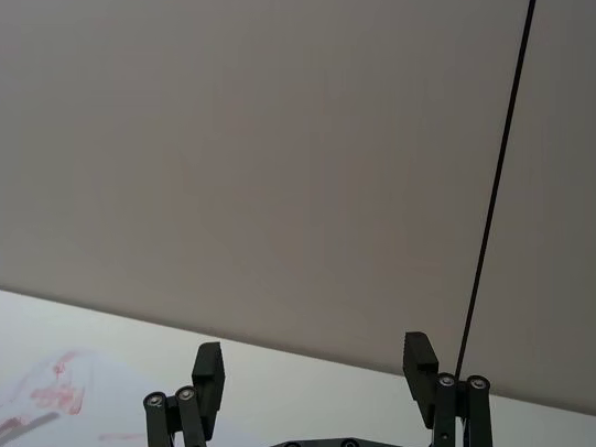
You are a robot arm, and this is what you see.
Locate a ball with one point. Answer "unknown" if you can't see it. unknown
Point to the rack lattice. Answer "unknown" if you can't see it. unknown
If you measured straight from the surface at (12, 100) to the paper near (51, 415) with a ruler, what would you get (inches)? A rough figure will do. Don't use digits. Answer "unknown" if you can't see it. Fourteen inches.
